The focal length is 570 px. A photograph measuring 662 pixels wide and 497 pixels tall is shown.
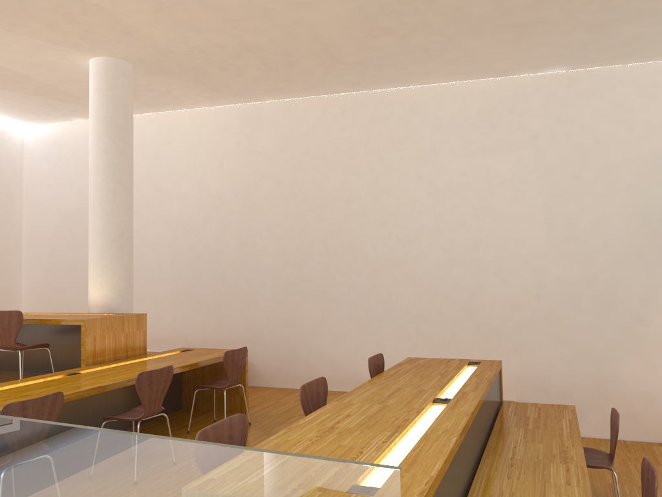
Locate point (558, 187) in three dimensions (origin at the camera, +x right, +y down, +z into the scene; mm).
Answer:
(2305, -618, 5798)

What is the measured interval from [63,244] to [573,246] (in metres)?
6.65

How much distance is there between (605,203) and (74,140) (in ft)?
22.6

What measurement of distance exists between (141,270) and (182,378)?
231 cm

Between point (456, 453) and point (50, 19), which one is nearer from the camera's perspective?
point (456, 453)

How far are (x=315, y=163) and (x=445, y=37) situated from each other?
2196mm

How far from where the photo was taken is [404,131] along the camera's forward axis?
6400 mm

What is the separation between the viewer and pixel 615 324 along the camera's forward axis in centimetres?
556

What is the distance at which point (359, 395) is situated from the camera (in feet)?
10.8

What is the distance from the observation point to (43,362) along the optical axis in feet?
18.9

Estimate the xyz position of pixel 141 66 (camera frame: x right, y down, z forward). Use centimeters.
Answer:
(-198, -190, 600)

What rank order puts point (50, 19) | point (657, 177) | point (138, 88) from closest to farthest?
point (50, 19) → point (657, 177) → point (138, 88)

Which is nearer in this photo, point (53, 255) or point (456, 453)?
point (456, 453)

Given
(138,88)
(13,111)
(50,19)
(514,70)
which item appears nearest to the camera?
(50,19)

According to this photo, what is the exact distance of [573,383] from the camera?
5667 millimetres

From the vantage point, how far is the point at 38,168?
8.34 meters

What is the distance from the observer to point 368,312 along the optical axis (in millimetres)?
6454

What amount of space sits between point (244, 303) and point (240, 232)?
878mm

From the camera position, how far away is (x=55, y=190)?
8193mm

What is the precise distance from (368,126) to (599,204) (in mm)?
2583

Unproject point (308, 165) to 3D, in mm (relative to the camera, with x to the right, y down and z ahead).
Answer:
(-272, -978, 6800)

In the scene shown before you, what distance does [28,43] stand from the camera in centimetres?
546

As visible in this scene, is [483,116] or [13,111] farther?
[13,111]
